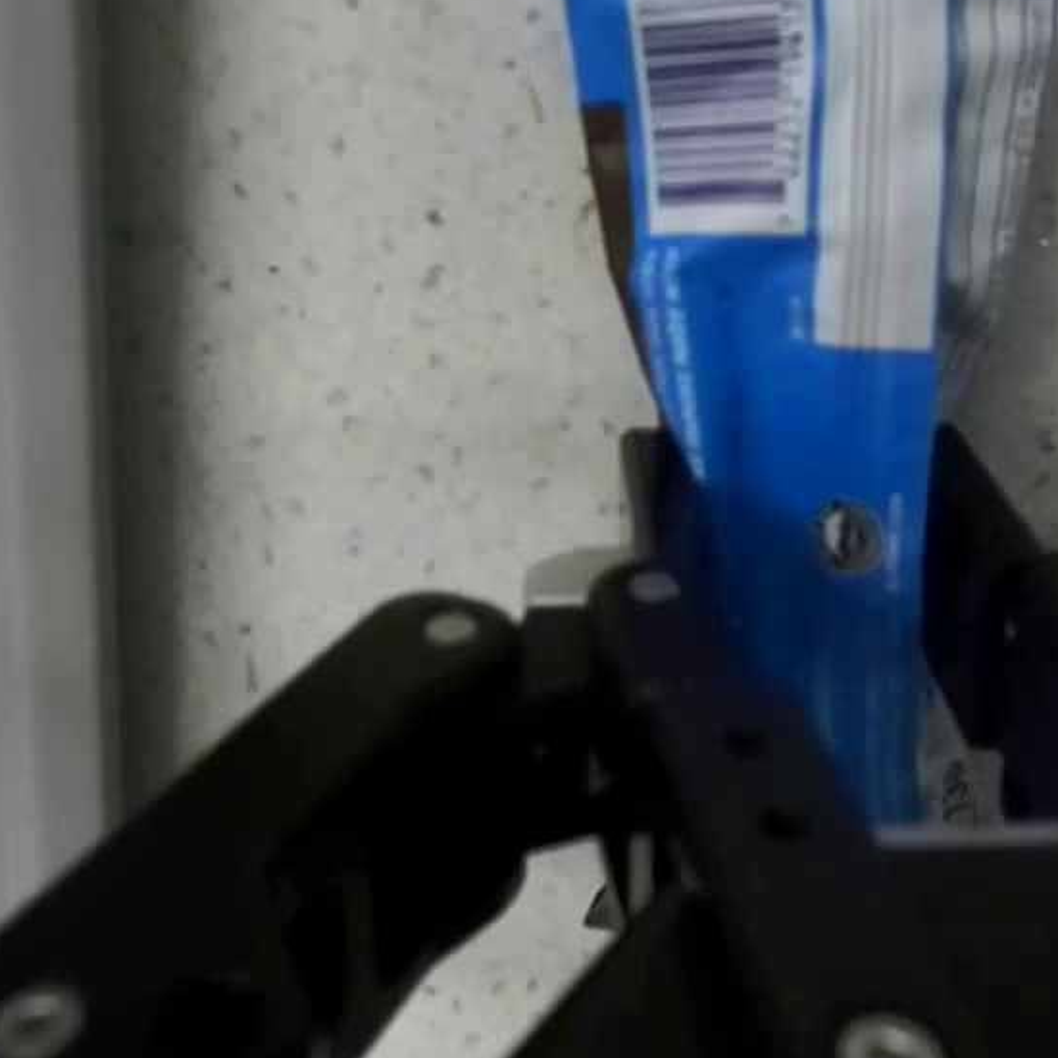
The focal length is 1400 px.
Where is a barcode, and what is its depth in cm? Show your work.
Position in the image: (720, 6)
Edges: (643, 97), (808, 94)
Apparent size = √((808 - 643)² + (97 - 94)²) = 165 px
Real size ≈ 1.7 cm
Depth = focal length · real size / apparent size = 1400 · 1.7 / 165 = 14.4 cm
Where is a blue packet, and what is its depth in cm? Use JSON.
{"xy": [812, 79], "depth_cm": 13.8}
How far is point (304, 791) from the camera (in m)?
0.099
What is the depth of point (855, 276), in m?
0.141
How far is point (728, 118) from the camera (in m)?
0.141
